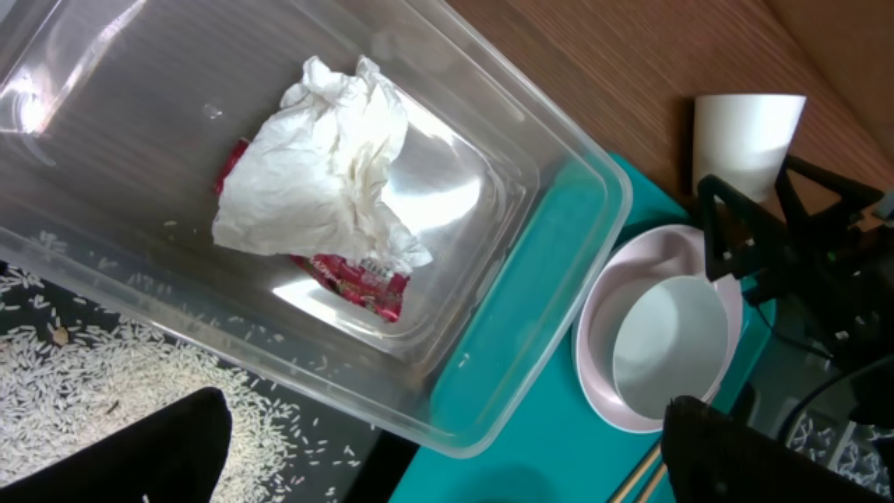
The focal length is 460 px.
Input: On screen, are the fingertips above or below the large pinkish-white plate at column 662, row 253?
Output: In the image, the fingertips are below the large pinkish-white plate at column 662, row 253.
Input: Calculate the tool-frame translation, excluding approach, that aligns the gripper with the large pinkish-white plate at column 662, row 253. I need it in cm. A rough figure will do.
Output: To line the gripper up with the large pinkish-white plate at column 662, row 253 in its own frame, it should move 19 centimeters right and 10 centimeters down.
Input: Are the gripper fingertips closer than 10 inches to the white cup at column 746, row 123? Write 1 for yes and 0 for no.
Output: 0
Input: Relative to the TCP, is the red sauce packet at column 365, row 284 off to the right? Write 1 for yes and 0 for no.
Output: 0
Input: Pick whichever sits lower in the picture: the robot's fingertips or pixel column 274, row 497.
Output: In the picture, pixel column 274, row 497 appears lower than the robot's fingertips.
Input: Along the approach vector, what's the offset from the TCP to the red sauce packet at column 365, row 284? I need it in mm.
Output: Looking down the gripper's axis, the fingertips are behind the red sauce packet at column 365, row 284 by 172 millimeters.
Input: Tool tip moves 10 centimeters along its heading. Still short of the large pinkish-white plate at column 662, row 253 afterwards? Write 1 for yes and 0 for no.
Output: 1
